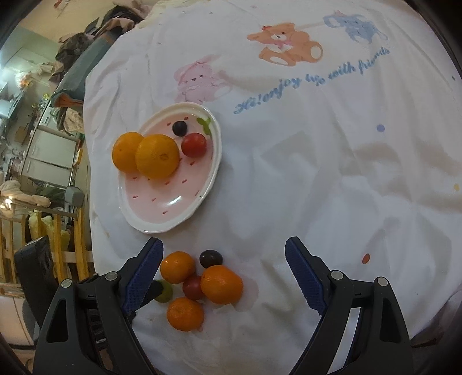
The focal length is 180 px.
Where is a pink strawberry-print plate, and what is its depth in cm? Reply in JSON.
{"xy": [153, 206], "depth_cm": 25.0}
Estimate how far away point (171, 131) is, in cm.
26.8
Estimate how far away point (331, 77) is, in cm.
16.2
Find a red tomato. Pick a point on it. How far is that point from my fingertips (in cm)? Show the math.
Where the fingertips would meet: pixel (225, 241), depth ≈ 12.9 cm
Red tomato: pixel (195, 143), depth ≈ 21.3 cm
Ahead = object depth - fingertip depth = 21.3 - 12.9 = 8.4 cm
Right of the fingertips ≈ -3.7 cm
Down from the fingertips ≈ -9.6 cm
Total distance = √(ahead² + right² + down²) = √(8.4² + (-3.7)² + (-9.6)²) = 13.3 cm
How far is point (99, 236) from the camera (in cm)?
27.5
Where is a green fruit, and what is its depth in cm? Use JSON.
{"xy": [166, 296], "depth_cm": 19.3}
